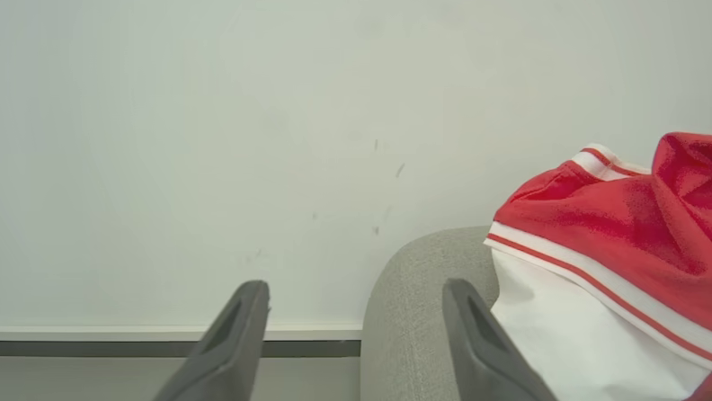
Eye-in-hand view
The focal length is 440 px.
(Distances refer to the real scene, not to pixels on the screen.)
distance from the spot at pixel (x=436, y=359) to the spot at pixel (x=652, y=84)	18.1 inches.
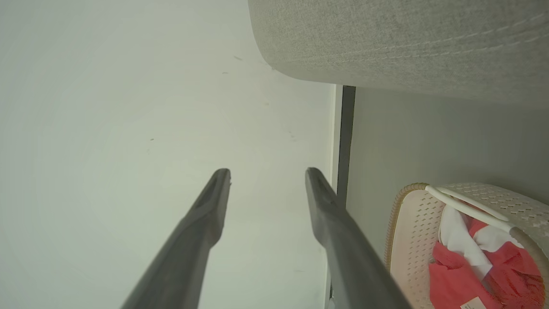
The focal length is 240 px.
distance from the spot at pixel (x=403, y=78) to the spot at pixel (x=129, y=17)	23.3 inches.
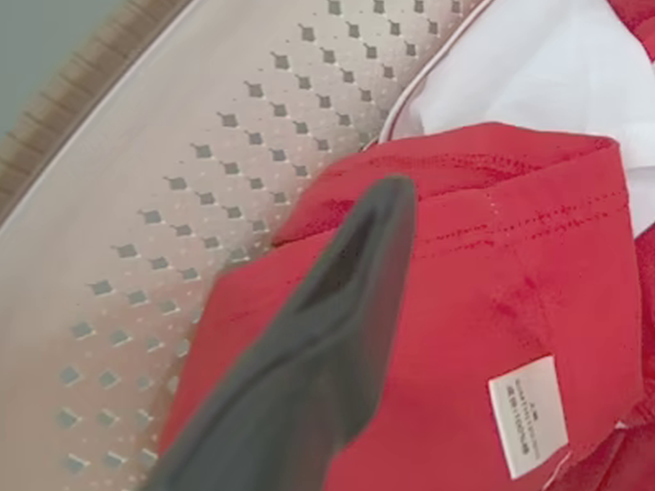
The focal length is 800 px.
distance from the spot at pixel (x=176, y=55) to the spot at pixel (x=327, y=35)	2.2 inches.
